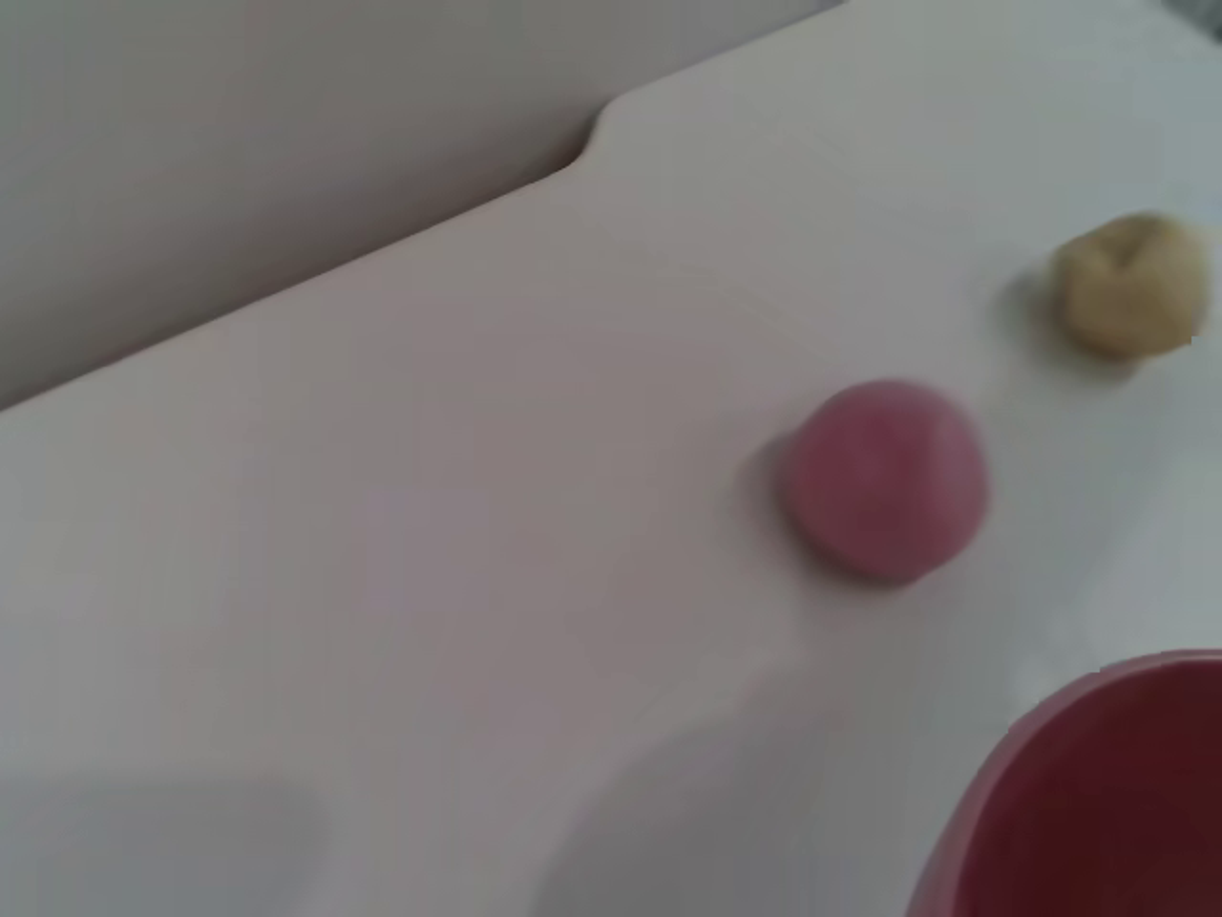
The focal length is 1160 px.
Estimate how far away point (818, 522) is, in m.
0.366
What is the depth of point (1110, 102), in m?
0.598
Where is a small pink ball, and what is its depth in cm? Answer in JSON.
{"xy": [883, 480], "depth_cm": 35.3}
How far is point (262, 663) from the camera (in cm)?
31.0
